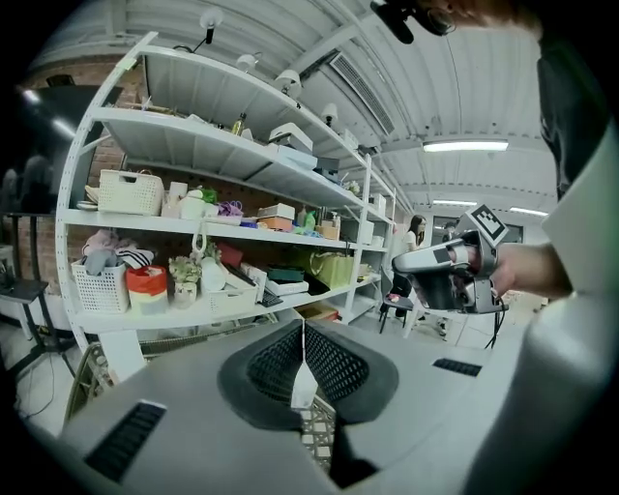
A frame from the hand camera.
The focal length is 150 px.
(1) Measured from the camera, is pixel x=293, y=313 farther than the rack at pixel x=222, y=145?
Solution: yep
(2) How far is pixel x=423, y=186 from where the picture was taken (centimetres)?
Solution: around 300.5 centimetres
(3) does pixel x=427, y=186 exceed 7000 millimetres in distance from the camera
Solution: nope
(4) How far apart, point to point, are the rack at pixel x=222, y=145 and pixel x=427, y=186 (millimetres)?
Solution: around 4351 millimetres
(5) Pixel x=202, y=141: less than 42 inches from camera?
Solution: yep
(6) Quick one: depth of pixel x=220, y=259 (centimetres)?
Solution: around 76.9 centimetres
